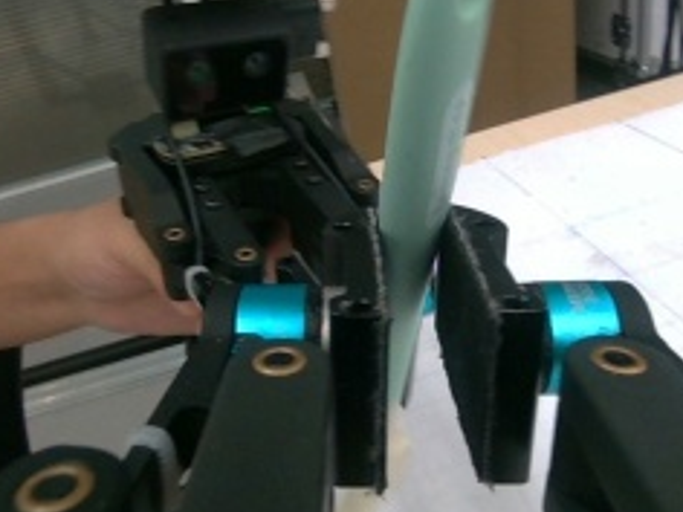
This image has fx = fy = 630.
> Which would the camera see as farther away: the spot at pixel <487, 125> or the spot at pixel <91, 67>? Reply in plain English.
The spot at pixel <91, 67> is the farther one.
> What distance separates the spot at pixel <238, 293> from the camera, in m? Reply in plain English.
Roughly 0.09 m from the viewpoint.
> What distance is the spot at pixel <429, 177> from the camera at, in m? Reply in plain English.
I'd estimate 0.09 m.
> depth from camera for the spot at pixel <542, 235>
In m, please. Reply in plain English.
Its depth is about 0.43 m.
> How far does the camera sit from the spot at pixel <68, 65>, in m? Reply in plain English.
The spot at pixel <68, 65> sits about 2.35 m away.
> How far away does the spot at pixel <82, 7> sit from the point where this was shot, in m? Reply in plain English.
The depth is 2.27 m.
